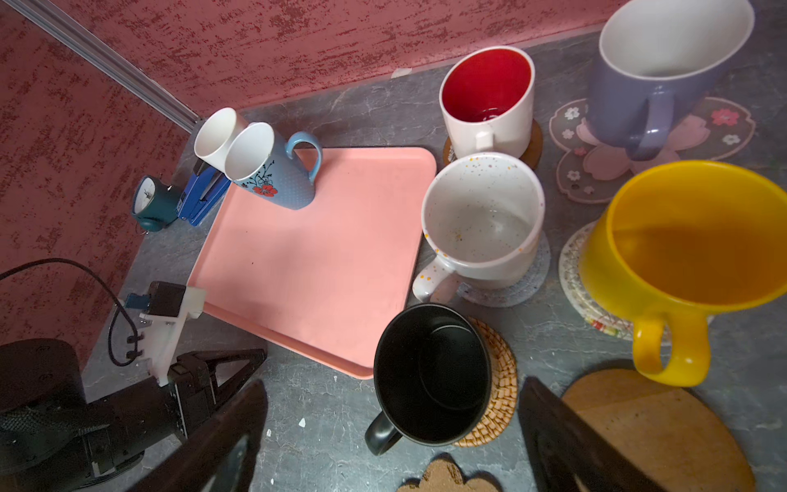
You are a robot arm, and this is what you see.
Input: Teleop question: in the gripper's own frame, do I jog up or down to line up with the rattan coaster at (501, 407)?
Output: Down
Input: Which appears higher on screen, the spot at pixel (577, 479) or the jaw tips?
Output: The jaw tips
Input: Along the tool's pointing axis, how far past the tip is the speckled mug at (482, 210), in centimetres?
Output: About 21 centimetres
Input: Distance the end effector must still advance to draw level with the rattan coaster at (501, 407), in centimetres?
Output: About 9 centimetres
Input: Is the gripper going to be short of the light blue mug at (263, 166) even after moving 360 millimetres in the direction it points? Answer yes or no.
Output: No
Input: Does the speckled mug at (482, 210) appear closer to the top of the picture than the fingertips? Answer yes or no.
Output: Yes
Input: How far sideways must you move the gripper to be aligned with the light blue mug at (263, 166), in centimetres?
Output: Left by 15 centimetres
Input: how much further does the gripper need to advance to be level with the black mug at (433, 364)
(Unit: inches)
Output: About 5 inches
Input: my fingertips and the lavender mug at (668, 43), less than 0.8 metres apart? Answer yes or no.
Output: Yes
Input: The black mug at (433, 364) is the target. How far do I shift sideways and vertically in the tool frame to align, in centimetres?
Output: Right by 5 centimetres, down by 13 centimetres
